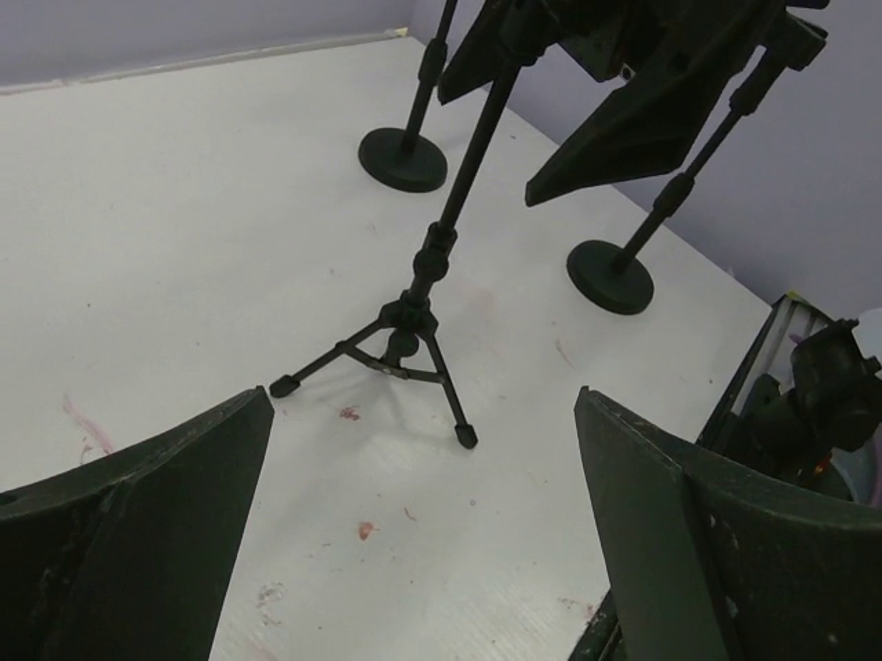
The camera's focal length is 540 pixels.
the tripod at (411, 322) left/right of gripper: Left
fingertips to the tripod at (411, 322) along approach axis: 17cm
